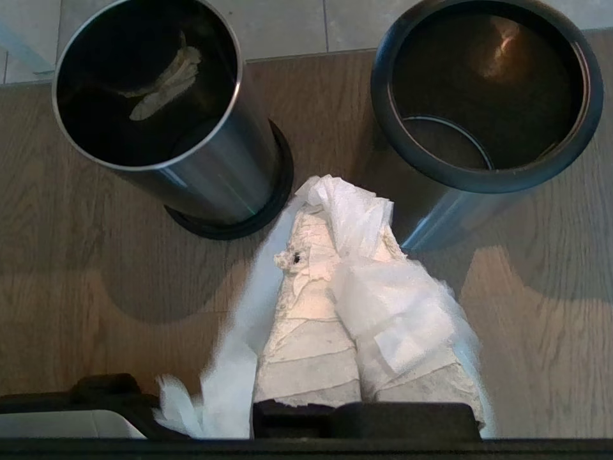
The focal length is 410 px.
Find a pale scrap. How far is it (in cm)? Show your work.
Pixel: (163, 84)
Opposite edges: (131, 119), (196, 48)
Span in pixels = √((196 - 131)² + (119 - 48)²) = 96 px
Physical span ≈ 12.6 cm
Depth = focal length · physical span / span in pixels = 410 · 12.6 / 96 = 53.8 cm
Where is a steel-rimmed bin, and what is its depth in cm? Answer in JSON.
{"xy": [151, 168], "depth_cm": 39.0}
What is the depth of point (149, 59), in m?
0.50
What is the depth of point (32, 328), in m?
0.68
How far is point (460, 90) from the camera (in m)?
0.48
